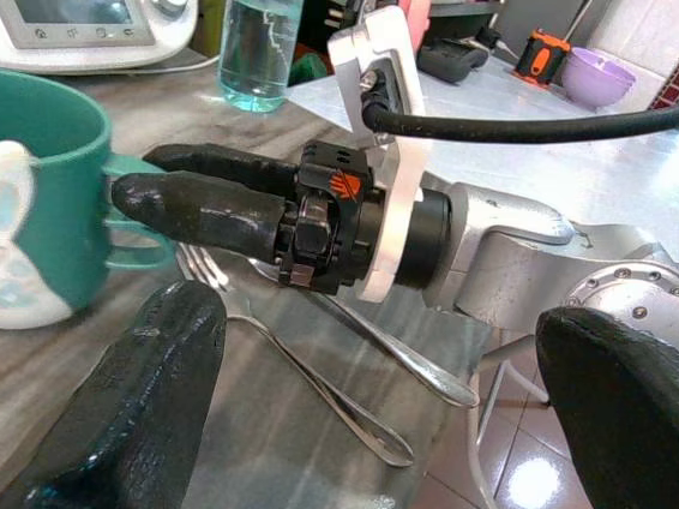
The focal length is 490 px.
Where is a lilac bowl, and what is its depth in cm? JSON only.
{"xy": [594, 81], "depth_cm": 91.4}
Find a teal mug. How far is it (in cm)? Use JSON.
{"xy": [40, 255], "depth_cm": 18.7}
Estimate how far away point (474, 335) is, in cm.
31.5
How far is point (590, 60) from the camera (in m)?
0.980
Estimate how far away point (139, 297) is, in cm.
25.5
